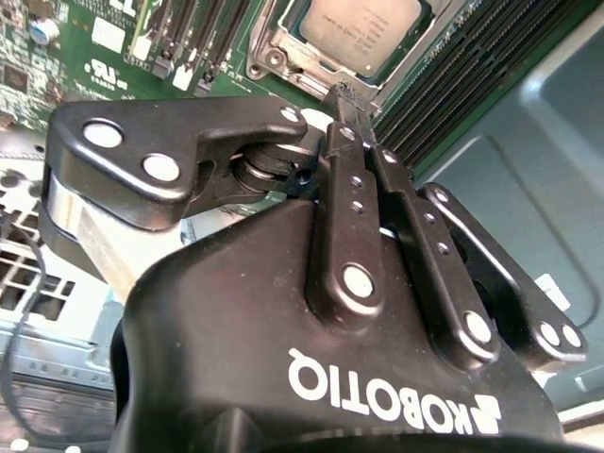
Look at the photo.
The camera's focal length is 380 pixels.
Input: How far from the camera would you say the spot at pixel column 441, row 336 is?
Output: About 6.6 centimetres from the camera.
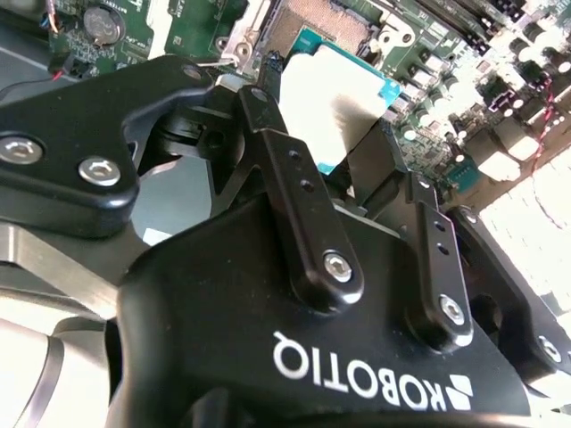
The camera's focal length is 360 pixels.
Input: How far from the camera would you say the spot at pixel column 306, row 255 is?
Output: About 6.1 centimetres from the camera.
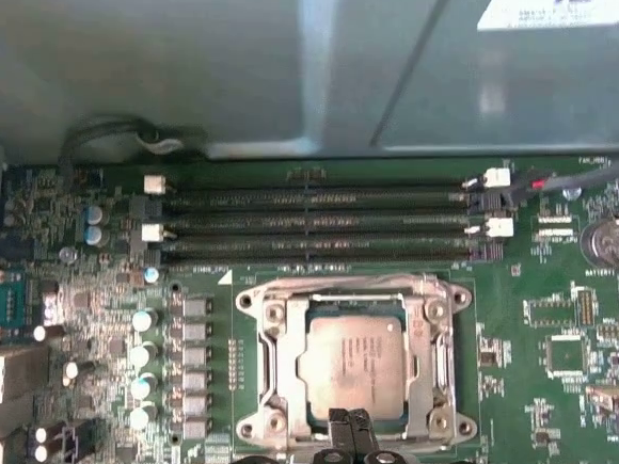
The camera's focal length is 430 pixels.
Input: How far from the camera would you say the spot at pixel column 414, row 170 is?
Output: About 19.1 centimetres from the camera.
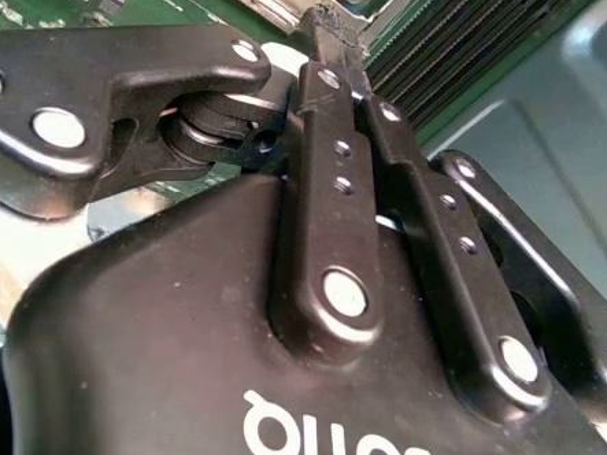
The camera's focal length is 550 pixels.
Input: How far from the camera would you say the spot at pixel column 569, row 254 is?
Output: About 17.0 centimetres from the camera.
